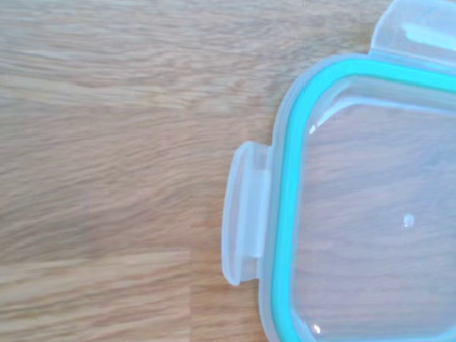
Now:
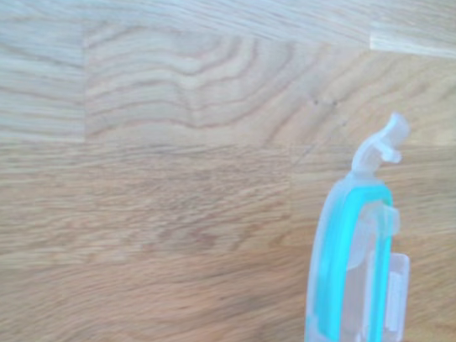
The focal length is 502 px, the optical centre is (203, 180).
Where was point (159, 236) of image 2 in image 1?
[267, 89]
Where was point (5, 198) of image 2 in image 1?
[101, 19]
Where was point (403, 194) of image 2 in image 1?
out of view
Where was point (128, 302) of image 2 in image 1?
[231, 161]
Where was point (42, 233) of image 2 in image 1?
[141, 67]
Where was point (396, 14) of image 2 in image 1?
out of view
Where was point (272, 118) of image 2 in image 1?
out of view
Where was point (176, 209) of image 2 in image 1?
[286, 59]
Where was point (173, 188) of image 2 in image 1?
[284, 33]
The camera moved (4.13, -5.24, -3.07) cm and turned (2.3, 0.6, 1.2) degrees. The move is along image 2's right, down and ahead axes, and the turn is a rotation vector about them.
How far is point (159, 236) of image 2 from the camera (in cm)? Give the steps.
In image 1: (267, 89)
Lens distortion: small
Corrected for the turn = (267, 89) rotated by (-2.3, -0.6, -1.2) degrees = (260, 109)
Parallax in y = 109 − 236 = -127 px
Pixels from centre = 109 − 180 = -71 px
Depth = (focal length × move down − pixels from centre × move ahead) / parallax = (502 × (-5.24) − (-71) × (-3.07)) / (-127) = (-2630.48 − 217.97) / (-127) = -2848.45 / (-127) = 22.4 cm
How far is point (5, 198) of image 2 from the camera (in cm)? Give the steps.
In image 1: (101, 19)
Lens distortion: small
Corrected for the turn = (101, 19) rotated by (-2.3, -0.6, -1.2) degrees = (94, 43)
Parallax in y = 43 − 198 = -155 px
Pixels from centre = 43 − 180 = -137 px
Depth = (focal length × move down − pixels from centre × move ahead) / parallax = (502 × (-5.24) − (-137) × (-3.07)) / (-155) = (-2630.48 − 420.59) / (-155) = -3051.07 / (-155) = 19.7 cm
